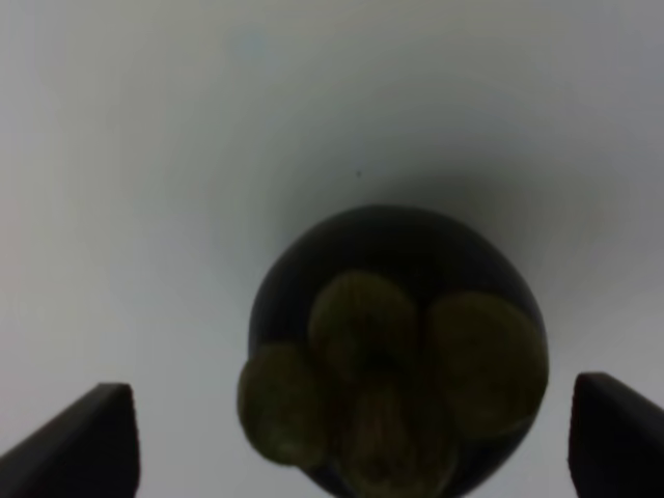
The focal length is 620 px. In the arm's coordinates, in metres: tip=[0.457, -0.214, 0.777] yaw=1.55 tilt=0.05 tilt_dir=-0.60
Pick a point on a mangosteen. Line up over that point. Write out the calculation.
Mangosteen: pixel (394, 353)
Spot straight below the gripper: (354, 400)
Offset right in the image ≈ 0.008 m
Offset up in the image ≈ 0.006 m
Image right, in the arm's axes = (cos(yaw), sin(yaw)) = (cos(1.55), sin(1.55)) = (0.021, 1.000)
Image up, in the arm's axes = (-sin(yaw), cos(yaw)) = (-1.000, 0.021)
Move = offset right × image right + offset up × image up = 0.008 × (0.021, 1.000) + 0.006 × (-1.000, 0.021) = (-0.006, 0.008) m
Target = tip + move = (0.457, -0.214) + (-0.006, 0.008) = (0.451, -0.206) m
Length of the move = √((-0.006)² + 0.008²) = 0.010 m
Lined up before moving (within 0.02 m)? 0.010 < 0.02, so yes
